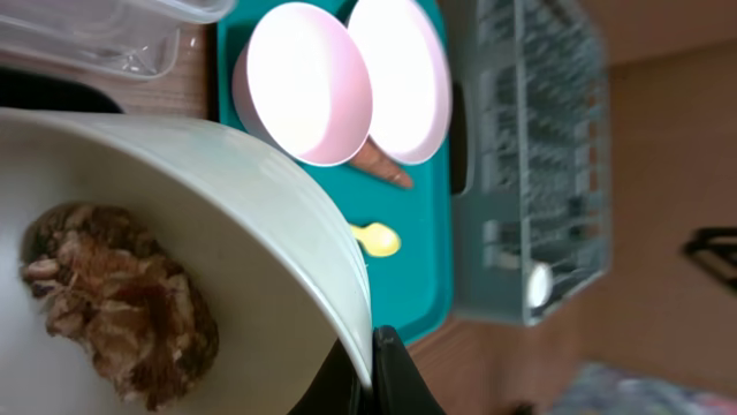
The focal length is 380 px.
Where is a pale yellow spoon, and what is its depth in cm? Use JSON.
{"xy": [377, 236], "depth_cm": 37.6}
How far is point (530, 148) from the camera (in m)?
0.672
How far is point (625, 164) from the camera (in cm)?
94.4
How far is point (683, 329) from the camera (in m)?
0.886
